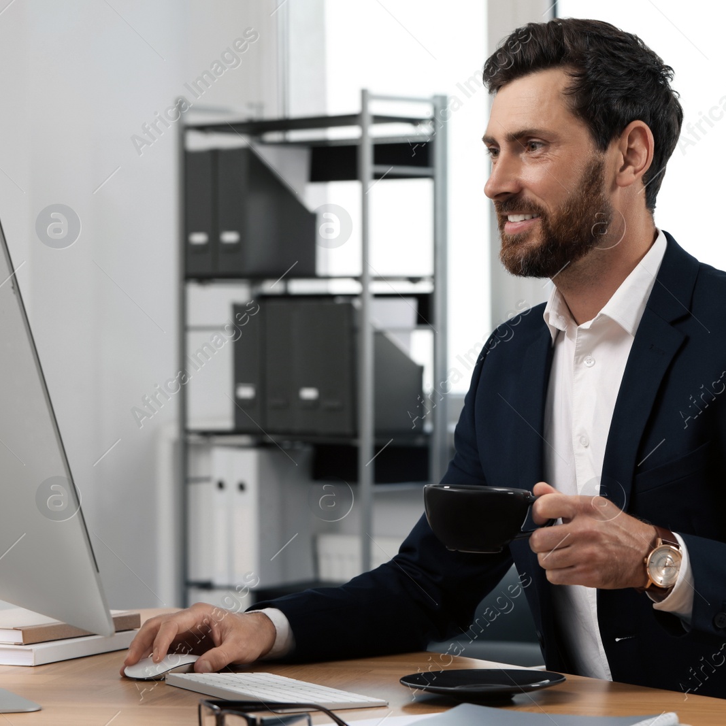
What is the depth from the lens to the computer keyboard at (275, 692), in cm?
178.0
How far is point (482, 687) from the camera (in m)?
1.791
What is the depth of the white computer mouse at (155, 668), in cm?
188.3
